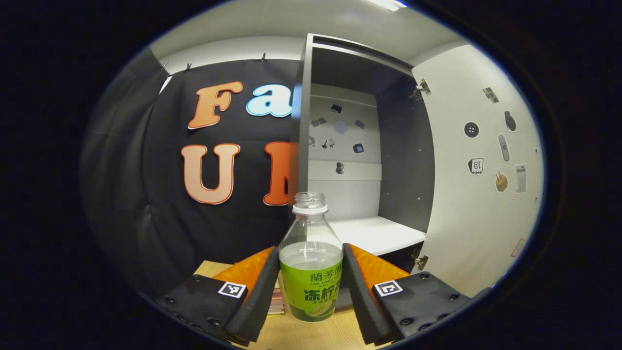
the camera and the open cabinet at (x=369, y=155) less than 40 centimeters apart? Answer: nope
In this picture, how far from the camera is point (x=260, y=276) in centimetres? Answer: 8.4
Is point (x=280, y=256) farther from the camera than point (x=215, y=84), or is it the other way around? Answer: point (x=215, y=84)
Camera-to-point (x=206, y=147) range in centimetres? Answer: 64.6
depth from camera for point (x=224, y=165)
Give it in centimetres. Answer: 66.2
distance the open cabinet at (x=369, y=155) and point (x=224, y=165)
Give it in centimetres. Answer: 65.2
Point (x=364, y=161) or point (x=232, y=229): which one is nearer the camera? Answer: point (x=364, y=161)
So how far is point (x=280, y=256) from point (x=260, y=276) in centimetres? Answer: 3.6
